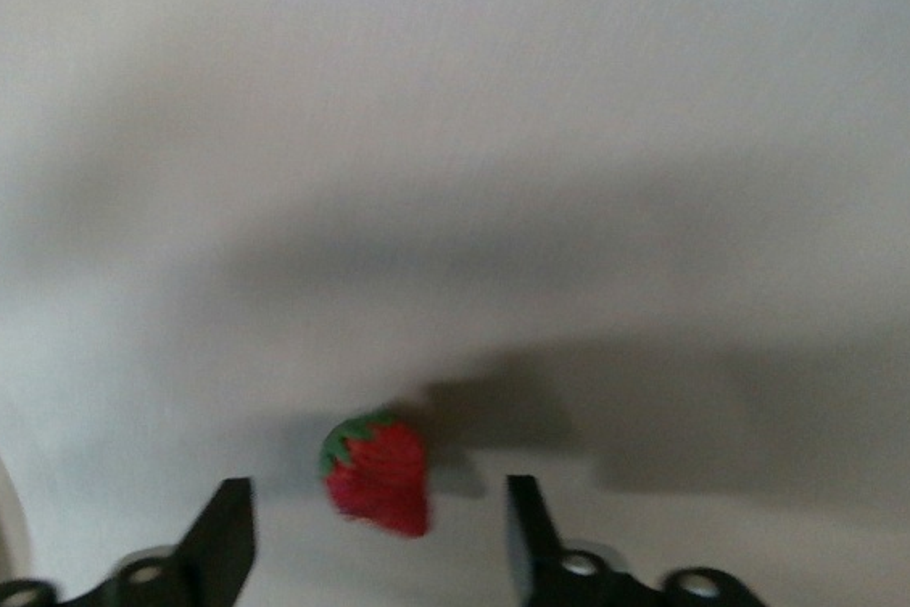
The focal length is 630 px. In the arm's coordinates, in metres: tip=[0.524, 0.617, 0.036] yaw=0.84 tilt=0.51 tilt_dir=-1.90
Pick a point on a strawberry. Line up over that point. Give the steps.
Strawberry: at (380, 475)
Spot straight below the gripper: (415, 462)
Gap right in the image ≈ -0.008 m
Gap up in the image ≈ -0.003 m
Image right, in the arm's axes = (cos(yaw), sin(yaw)) = (cos(0.84), sin(0.84)) = (0.667, 0.745)
Image up, in the arm's axes = (-sin(yaw), cos(yaw)) = (-0.745, 0.667)
Move = gap right * image right + gap up * image up = -0.008 * (0.667, 0.745) + (-0.003) * (-0.745, 0.667) = (-0.003, -0.008) m
New position = tip + move = (0.524, 0.617) + (-0.003, -0.008) = (0.521, 0.609) m
Distance to move = sqrt((-0.003)^2 + (-0.008)^2) = 0.009 m
Lined up to begin with (within 0.02 m)? 0.009 < 0.02, so yes
